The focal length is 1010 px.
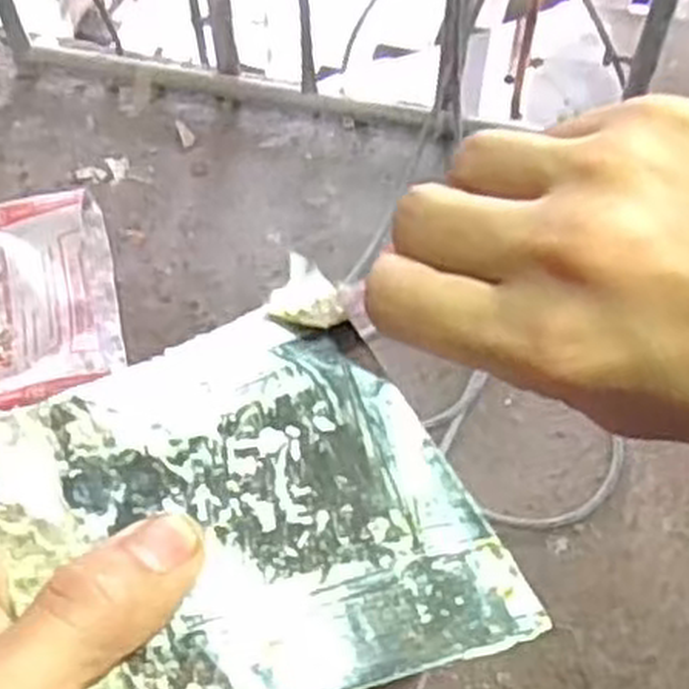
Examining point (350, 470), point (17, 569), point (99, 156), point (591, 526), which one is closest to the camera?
point (17, 569)

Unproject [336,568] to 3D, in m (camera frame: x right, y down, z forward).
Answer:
(-0.002, 0.048, 0.213)

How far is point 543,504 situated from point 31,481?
137.6 cm

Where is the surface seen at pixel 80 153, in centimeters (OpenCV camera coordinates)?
(-50.7, -36.6, 195.3)

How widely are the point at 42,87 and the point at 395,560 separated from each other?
2019 millimetres

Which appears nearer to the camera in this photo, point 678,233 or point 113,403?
point 678,233

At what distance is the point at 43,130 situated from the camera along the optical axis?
1993 millimetres

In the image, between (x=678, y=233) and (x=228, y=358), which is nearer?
(x=678, y=233)

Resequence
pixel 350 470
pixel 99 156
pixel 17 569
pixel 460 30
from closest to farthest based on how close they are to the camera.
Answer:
pixel 17 569 → pixel 350 470 → pixel 460 30 → pixel 99 156

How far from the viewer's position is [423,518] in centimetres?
22.1

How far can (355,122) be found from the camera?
2.014 m

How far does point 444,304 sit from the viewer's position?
22.4cm

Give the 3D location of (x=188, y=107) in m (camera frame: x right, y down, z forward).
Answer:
(-0.308, -0.467, 2.019)

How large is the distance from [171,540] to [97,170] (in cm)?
180.7

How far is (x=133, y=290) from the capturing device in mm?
1792

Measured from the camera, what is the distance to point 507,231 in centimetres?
21.9

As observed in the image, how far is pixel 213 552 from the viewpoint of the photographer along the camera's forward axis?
21.5 cm

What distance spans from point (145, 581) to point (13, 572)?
0.031m

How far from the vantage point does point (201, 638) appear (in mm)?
202

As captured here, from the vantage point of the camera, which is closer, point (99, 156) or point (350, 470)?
point (350, 470)

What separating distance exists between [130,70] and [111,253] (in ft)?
1.455

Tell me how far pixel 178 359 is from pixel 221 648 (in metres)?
0.074

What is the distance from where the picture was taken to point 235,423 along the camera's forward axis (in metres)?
0.236
